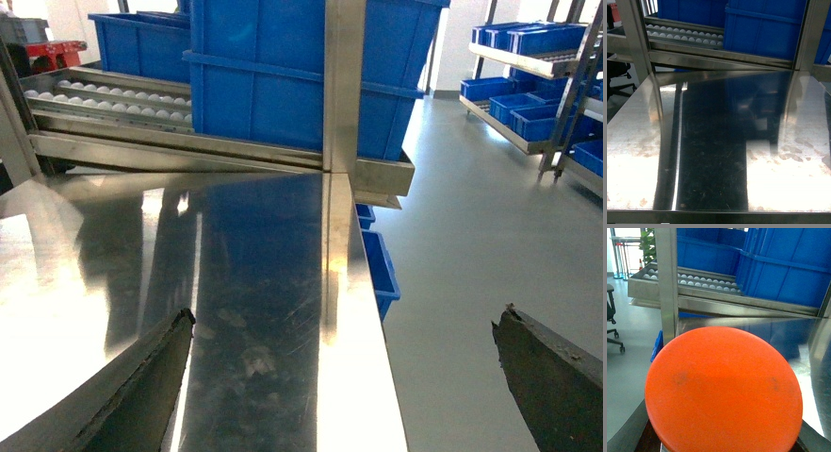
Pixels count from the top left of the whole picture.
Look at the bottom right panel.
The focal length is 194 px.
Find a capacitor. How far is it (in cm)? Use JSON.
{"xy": [723, 393], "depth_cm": 6.1}
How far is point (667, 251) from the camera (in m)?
0.61
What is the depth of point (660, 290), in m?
0.68
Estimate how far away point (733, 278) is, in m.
1.17
